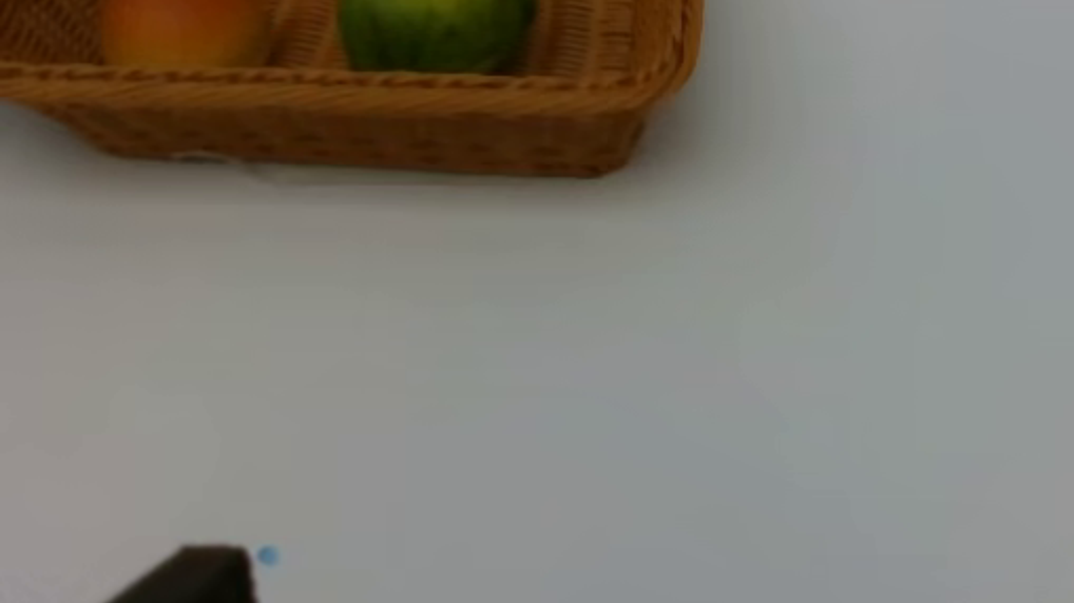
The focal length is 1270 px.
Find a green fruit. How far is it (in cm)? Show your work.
Location: (429, 3)
Edges: (340, 5), (534, 5)
Size in pixels = 534 - 340 = 194 px
True size: about 8.0 cm
Depth = focal length * true size / size in pixels = 1270 * 8.0 / 194 = 52.4 cm
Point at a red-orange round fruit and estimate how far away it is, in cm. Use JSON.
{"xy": [180, 11], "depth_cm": 52.5}
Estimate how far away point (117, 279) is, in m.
0.503
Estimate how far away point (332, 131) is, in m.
0.512
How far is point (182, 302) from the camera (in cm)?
49.5
